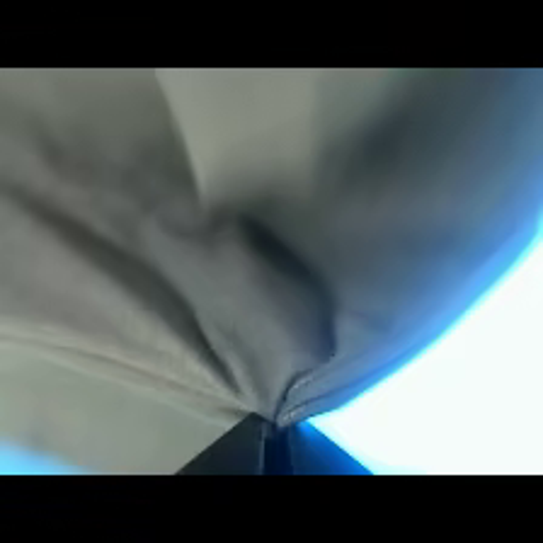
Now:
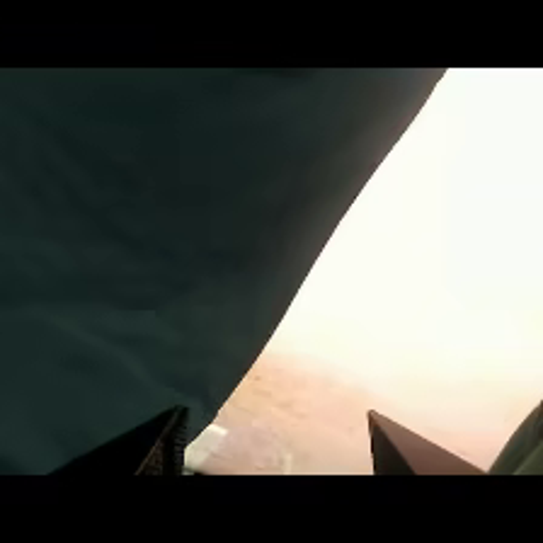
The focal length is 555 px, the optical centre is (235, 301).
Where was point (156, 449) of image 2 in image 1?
on the gripper
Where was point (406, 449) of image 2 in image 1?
on the gripper
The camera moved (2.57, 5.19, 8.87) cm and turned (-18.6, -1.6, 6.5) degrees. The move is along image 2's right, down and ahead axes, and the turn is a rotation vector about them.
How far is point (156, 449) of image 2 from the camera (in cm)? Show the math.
In image 1: it moves with the camera, so can't triangulate
Depth ≈ 13.4 cm
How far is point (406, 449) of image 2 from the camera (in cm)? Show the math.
In image 1: it moves with the camera, so can't triangulate
Depth ≈ 13.0 cm
